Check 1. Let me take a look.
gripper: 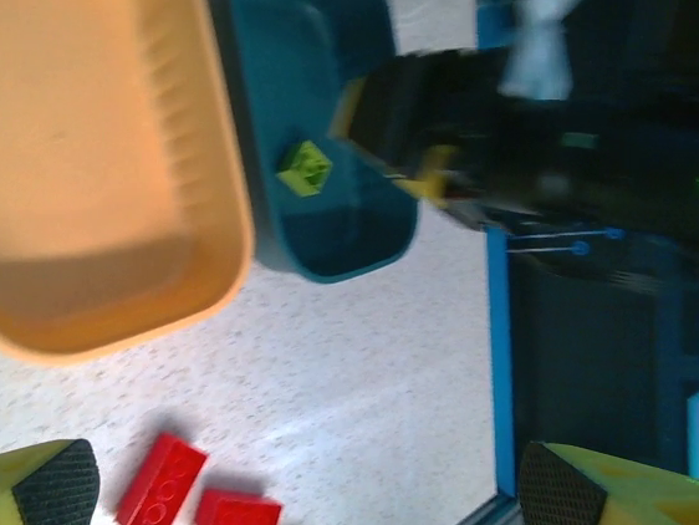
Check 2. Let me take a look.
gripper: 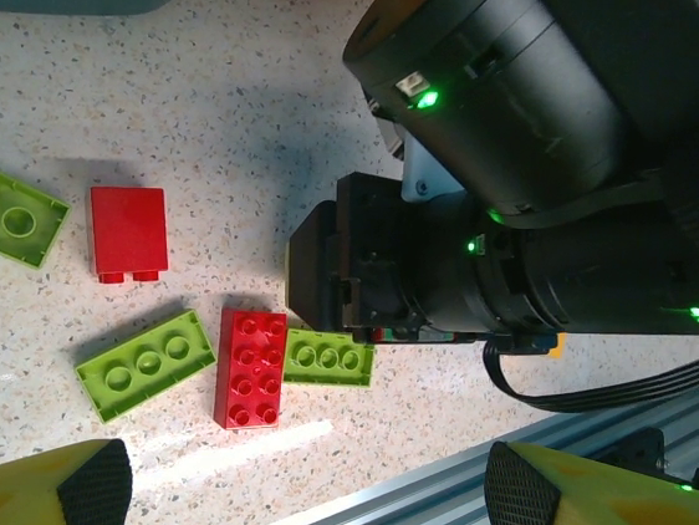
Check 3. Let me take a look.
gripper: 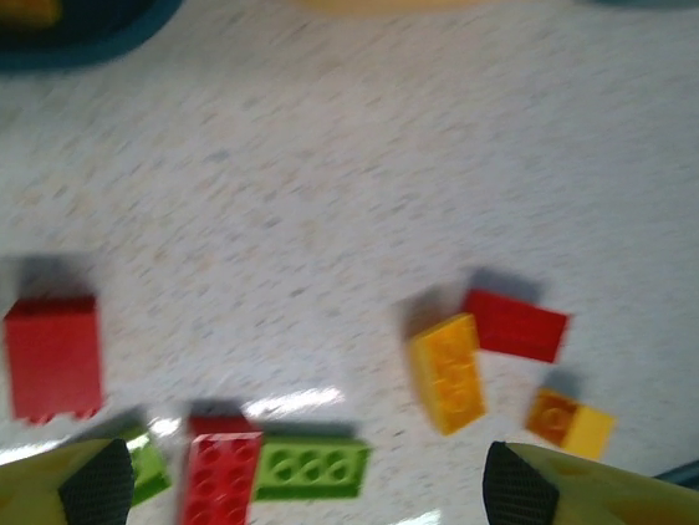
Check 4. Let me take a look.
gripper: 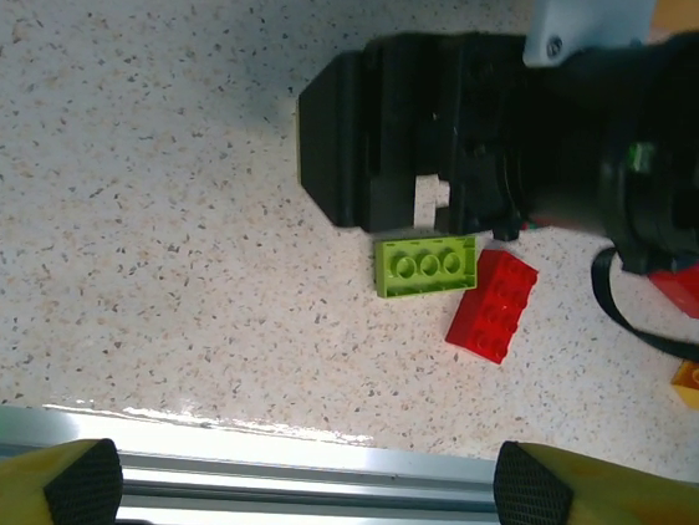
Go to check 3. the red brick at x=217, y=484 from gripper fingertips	0.14 metres.
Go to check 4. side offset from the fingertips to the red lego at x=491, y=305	Right: 0.11 metres.
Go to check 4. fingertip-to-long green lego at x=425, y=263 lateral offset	Right: 0.07 metres.
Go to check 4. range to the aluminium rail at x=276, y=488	0.27 metres.
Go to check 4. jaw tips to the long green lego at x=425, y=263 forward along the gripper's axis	0.19 metres.
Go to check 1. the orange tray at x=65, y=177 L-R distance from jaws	Left: 0.15 metres.
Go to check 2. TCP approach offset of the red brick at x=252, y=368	0.14 metres.
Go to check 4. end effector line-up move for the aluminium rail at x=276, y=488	Left: 0.02 metres; down: 0.15 metres.
